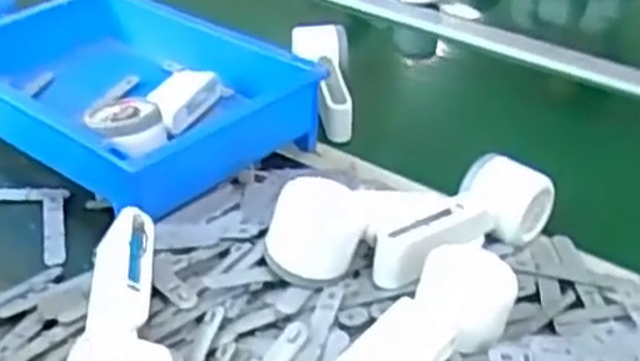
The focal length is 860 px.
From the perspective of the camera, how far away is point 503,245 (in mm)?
650

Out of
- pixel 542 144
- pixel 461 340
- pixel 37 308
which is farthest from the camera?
pixel 542 144

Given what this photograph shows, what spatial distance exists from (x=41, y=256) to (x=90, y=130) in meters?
0.103

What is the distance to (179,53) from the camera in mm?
831

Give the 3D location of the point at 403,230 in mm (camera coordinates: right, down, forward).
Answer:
(56, 34, 578)

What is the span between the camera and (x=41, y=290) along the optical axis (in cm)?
61.5

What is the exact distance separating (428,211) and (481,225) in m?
0.047

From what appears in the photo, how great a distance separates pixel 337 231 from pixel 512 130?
1.768 m

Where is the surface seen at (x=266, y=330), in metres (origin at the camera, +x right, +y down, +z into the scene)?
(-0.035, 0.097, 0.551)

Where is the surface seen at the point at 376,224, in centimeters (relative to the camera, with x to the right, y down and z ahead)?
(3.9, 3.0, 58.9)

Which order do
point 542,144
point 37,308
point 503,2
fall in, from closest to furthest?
point 37,308
point 503,2
point 542,144

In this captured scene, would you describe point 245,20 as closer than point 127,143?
No

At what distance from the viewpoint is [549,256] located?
0.653 meters

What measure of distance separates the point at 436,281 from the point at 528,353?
2.77 inches

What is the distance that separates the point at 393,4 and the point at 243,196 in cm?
53.3

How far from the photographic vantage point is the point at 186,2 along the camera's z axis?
1444 mm

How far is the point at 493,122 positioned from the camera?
90.36 inches

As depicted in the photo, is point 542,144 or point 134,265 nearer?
point 134,265

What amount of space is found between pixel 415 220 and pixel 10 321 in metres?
0.287

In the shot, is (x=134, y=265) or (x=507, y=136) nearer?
(x=134, y=265)

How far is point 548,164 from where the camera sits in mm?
2219

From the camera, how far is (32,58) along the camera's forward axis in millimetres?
855

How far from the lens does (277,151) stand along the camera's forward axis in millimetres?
778
